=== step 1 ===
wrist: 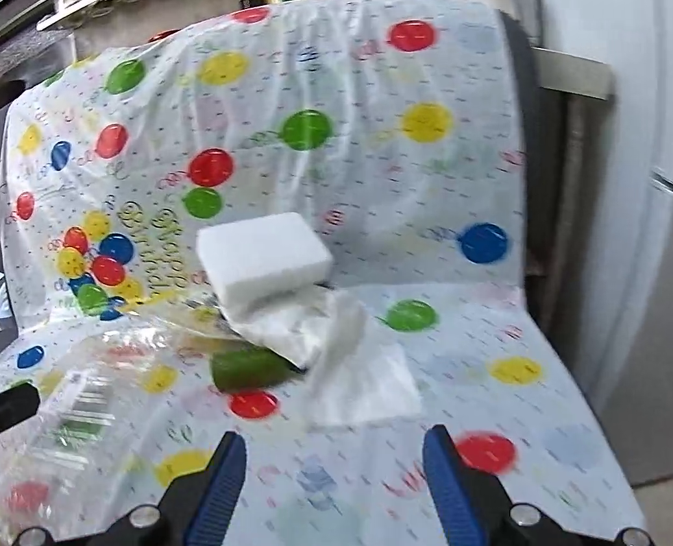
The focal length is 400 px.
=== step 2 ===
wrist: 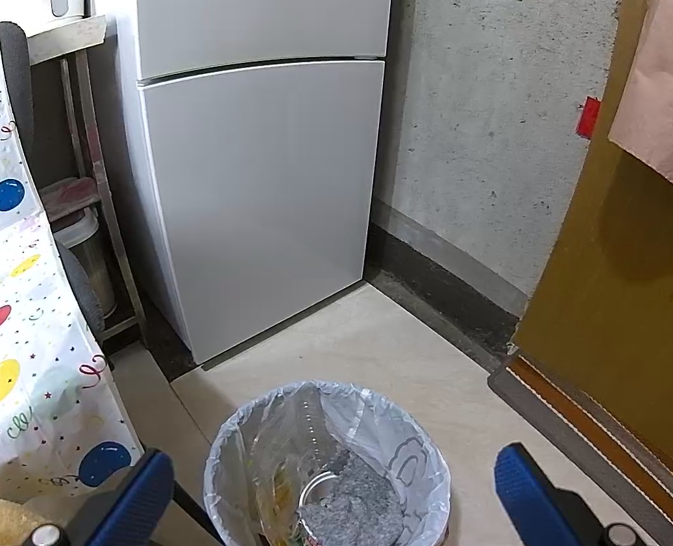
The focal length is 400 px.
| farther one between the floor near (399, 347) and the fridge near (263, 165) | The floor |
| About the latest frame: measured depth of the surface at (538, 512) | 3 inches |
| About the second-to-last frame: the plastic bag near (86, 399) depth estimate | 12 inches |
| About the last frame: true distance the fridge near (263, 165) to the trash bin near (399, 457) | 21 inches |
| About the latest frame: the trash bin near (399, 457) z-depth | 19 inches |
